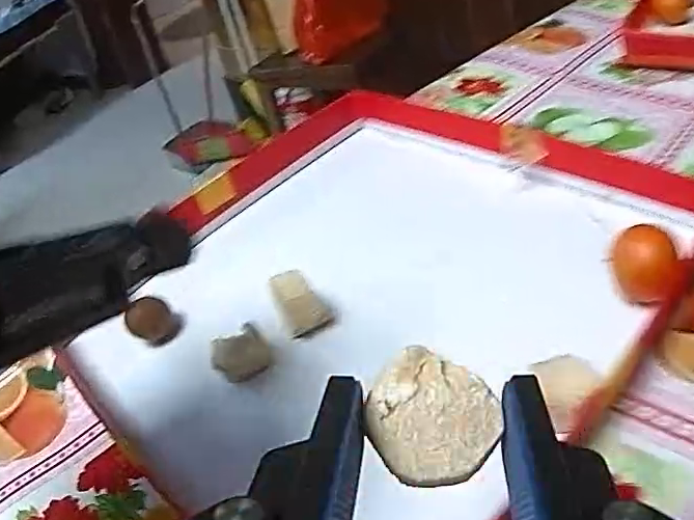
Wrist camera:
**Question:** Shifting my gaze from the pale cut chunk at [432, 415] to the orange at [644, 261] in this shot, do my eyes move left or right?
**Answer:** Right

**Question:** Sweeping your eyes left to right across the picture, which one do you see second, the pale cut chunk or the orange at [644, 261]?
**Answer:** The orange

**Question:** When painting this scene from back to front, would the orange at [644, 261] be painted after the pale cut chunk?
**Answer:** No

**Question:** If a sensor reports each object's distance from the lens in meters, which reading would be lower, the orange at [644, 261] or the pale cut chunk?
**Answer:** The pale cut chunk

